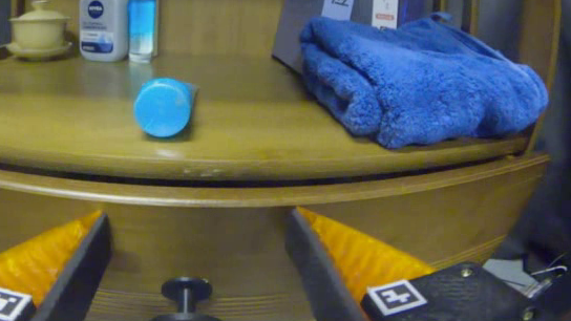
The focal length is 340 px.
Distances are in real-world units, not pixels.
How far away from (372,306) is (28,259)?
110mm

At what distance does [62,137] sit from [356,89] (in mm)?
179

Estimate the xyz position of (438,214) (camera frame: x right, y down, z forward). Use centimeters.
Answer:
(9.7, 4.3, 20.1)

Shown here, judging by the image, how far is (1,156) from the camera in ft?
0.456

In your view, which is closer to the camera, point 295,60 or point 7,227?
point 7,227

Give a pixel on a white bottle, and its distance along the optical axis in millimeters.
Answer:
(102, 24), 342 millimeters

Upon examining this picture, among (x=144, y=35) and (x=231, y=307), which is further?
(x=144, y=35)

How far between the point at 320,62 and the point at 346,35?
0.033 m

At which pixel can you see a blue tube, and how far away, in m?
(165, 107), 0.176 m

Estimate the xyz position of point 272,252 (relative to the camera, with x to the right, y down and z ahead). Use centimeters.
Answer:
(-0.4, 5.4, 17.1)

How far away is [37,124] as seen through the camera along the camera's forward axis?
0.173 metres

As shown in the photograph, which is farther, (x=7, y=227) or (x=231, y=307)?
(x=231, y=307)

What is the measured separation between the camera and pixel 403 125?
0.196 meters

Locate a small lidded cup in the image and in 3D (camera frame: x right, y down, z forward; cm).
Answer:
(40, 27), at (-29.4, -17.5, 30.8)

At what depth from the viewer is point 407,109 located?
0.633ft

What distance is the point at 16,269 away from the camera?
84mm

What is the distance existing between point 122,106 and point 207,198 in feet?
0.423

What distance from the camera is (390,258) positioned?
11.7cm

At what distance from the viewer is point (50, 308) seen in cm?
7.1

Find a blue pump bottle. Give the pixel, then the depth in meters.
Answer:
(142, 1), 0.355 meters

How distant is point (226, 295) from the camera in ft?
0.587
